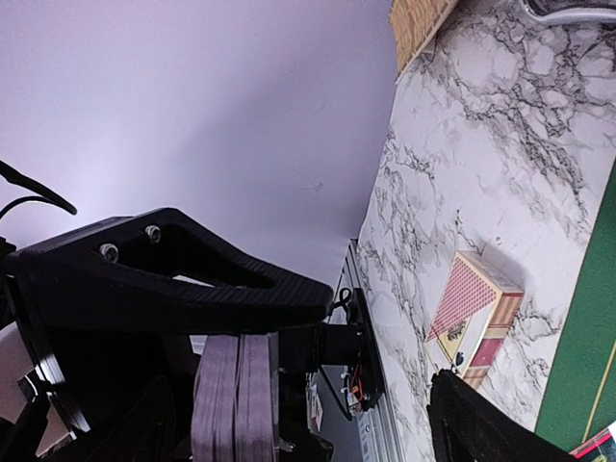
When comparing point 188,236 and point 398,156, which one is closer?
point 188,236

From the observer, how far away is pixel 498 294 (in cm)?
17.5

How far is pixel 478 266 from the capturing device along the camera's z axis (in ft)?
0.673

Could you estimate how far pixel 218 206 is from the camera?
58.5cm

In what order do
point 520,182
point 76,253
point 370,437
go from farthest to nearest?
point 370,437
point 520,182
point 76,253

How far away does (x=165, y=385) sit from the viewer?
8.7 centimetres

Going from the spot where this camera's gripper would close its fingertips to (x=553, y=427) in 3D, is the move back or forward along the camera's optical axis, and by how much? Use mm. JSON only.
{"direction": "forward", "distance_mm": 25}

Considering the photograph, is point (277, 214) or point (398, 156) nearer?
point (398, 156)

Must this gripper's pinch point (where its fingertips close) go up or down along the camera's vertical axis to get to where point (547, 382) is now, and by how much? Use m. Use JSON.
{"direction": "down", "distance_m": 0.034}

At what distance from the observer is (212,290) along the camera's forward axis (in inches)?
3.09

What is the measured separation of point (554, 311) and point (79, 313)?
0.703 feet

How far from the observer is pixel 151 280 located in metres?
0.077

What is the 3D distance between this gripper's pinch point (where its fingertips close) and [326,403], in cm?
63.6

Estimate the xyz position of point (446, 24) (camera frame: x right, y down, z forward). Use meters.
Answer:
(0.158, -0.220, 0.288)

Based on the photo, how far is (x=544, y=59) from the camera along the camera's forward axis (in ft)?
0.510

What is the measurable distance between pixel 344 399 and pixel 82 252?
52.4 cm

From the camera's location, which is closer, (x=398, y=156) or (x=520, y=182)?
(x=520, y=182)

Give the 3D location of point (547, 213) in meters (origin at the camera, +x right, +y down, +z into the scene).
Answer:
(0.148, -0.009, 0.160)

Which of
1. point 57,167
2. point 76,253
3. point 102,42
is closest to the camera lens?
point 76,253

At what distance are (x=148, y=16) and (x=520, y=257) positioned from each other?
553mm

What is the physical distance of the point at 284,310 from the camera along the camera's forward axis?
0.076 meters

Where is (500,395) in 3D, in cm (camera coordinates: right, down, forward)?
(13.3, 11.0, 17.3)

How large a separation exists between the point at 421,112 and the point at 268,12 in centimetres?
26.6

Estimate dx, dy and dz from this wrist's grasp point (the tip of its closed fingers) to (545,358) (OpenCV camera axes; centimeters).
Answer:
(13.9, 2.3, 5.0)

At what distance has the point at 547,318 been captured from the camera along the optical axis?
0.149m

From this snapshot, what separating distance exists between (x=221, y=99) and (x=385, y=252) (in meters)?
0.336

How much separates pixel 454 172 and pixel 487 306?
0.140m
